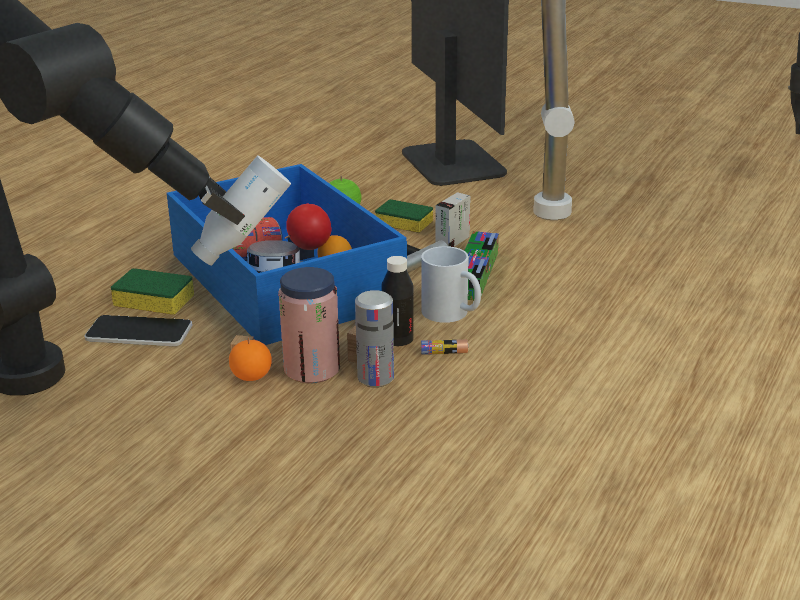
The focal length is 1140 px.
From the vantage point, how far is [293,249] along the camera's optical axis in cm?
185.2

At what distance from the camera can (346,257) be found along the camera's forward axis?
1.757 m

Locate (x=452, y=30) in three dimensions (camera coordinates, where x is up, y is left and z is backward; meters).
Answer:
(0.540, -0.105, -2.281)

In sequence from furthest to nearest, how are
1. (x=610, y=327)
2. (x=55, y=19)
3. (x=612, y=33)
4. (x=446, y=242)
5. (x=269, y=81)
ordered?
(x=55, y=19)
(x=612, y=33)
(x=269, y=81)
(x=446, y=242)
(x=610, y=327)

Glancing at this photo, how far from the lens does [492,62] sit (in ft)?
6.927

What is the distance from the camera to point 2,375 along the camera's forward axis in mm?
1613

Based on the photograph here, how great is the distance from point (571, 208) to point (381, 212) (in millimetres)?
363

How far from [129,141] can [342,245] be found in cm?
73.3

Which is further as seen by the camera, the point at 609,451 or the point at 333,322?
the point at 333,322

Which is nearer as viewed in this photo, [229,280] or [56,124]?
[229,280]

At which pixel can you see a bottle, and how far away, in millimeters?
(402, 299), 1702 millimeters

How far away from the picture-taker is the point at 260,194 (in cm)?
123.6

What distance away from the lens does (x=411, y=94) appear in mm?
2837

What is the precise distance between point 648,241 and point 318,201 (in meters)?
0.601

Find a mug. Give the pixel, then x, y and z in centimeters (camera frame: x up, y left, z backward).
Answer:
(447, 284), at (2.4, -7.4, -177.1)

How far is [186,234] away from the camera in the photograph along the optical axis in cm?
193.6

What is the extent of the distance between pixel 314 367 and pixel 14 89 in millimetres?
637

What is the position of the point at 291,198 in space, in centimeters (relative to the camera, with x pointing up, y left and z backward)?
(18.7, 20.0, -210.2)

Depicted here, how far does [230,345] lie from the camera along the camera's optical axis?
1696mm
